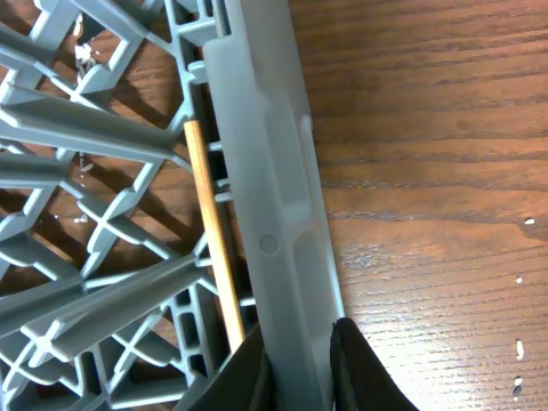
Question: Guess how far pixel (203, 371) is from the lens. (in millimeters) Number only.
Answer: 167

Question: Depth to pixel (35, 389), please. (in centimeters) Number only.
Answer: 18.5

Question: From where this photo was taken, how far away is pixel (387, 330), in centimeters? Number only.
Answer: 16.3

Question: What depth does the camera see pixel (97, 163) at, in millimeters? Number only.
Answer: 178

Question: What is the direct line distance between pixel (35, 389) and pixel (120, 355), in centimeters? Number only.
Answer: 4.8

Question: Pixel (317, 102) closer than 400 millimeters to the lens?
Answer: Yes.

